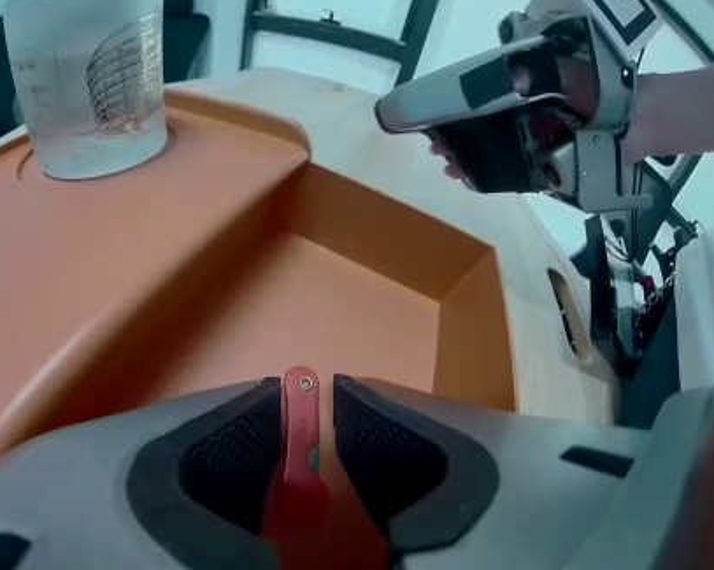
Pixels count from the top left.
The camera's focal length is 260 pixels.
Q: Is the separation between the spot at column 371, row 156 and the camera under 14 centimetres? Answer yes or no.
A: No
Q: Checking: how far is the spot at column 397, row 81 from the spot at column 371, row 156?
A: 1095 millimetres
